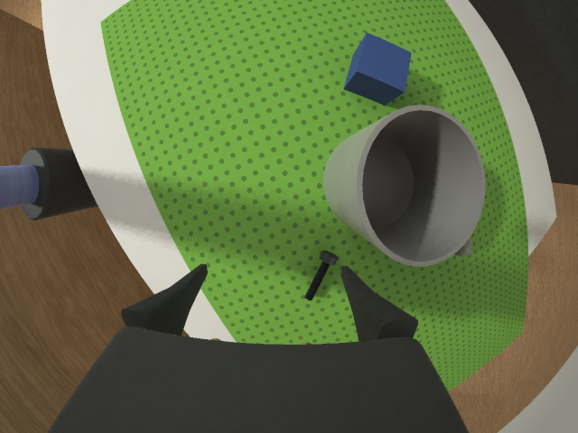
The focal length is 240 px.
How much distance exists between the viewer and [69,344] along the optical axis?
0.294m

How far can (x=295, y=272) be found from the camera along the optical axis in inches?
8.40

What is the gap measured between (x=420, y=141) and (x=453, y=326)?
9.37 inches

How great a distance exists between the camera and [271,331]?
0.223 m

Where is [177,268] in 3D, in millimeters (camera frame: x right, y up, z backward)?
(-107, -50, -211)

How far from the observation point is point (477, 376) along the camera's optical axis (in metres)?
1.135

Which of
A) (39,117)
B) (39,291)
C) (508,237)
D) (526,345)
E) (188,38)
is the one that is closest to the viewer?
(188,38)

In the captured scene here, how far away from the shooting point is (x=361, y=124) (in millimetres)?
194

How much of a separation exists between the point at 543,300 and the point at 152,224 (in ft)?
8.000

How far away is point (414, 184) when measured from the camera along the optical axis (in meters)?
0.198

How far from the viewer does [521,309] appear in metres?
0.242

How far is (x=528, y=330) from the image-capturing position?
1.110 meters

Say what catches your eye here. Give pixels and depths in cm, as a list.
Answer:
- mug (409, 185): 20.0 cm
- cube (377, 69): 14.9 cm
- bolt (321, 272): 20.3 cm

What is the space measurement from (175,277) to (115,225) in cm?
8.5

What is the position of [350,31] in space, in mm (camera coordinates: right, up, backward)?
(59, 178, -178)

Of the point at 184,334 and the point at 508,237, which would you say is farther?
the point at 184,334

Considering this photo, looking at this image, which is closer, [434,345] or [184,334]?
[434,345]

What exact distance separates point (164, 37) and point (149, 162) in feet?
0.433
